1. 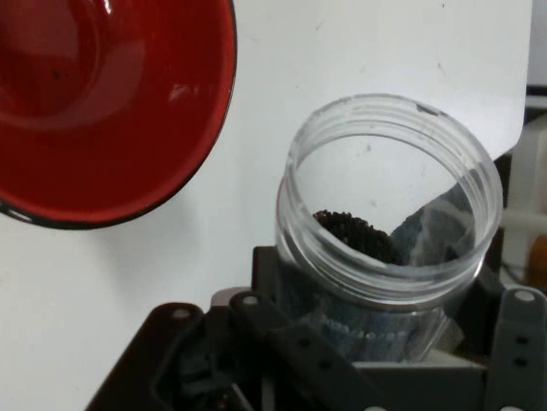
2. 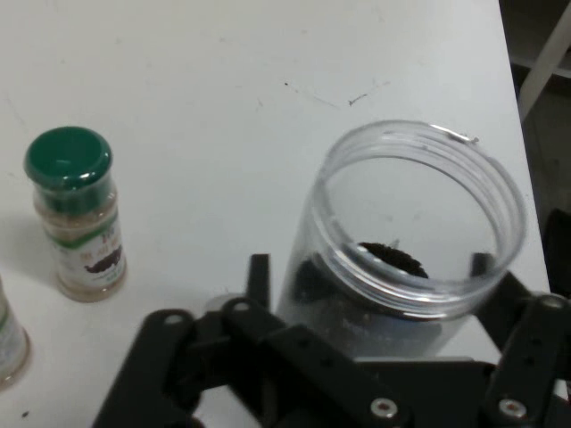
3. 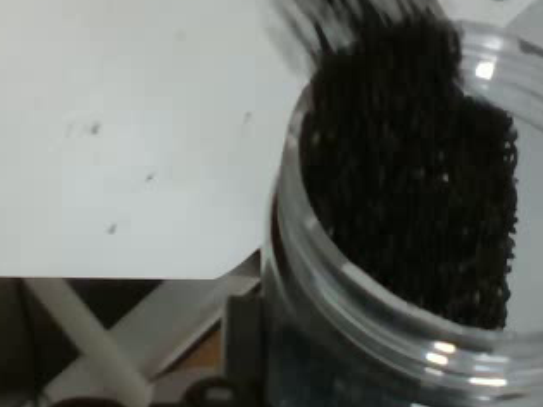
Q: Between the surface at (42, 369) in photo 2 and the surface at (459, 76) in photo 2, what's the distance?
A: Roughly 40.6 cm in a straight line.
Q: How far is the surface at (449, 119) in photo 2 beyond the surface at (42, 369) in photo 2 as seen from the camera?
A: About 16.9 cm.
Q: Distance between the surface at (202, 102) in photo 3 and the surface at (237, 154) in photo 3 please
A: Around 10.6 cm.
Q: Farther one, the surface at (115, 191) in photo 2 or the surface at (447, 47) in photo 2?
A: Farther: the surface at (447, 47) in photo 2
